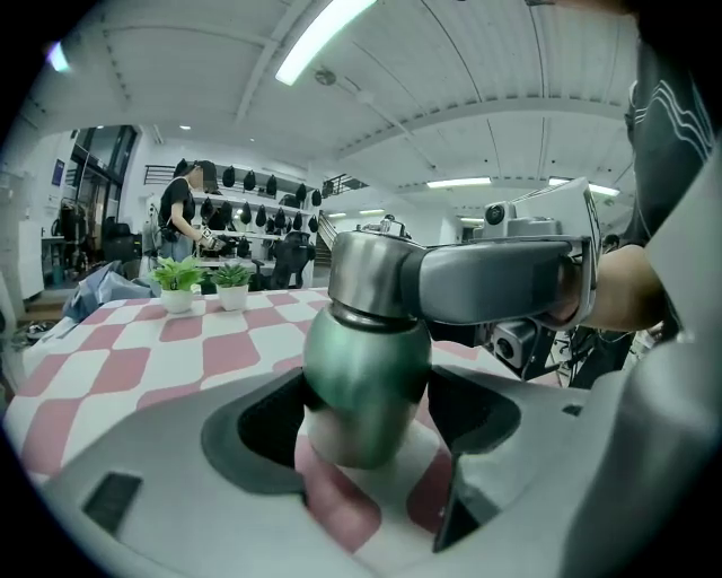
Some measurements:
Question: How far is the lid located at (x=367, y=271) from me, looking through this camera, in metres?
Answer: Approx. 0.075 metres.

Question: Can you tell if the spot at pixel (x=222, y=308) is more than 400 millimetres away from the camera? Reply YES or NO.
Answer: NO.

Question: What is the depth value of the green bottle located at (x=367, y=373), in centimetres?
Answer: Approx. 7.4 centimetres.

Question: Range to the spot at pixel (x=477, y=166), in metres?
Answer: Approx. 2.358 metres.

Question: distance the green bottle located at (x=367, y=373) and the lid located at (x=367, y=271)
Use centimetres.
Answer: Approx. 4.7 centimetres.

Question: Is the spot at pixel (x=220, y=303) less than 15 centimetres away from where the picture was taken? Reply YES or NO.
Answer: NO.

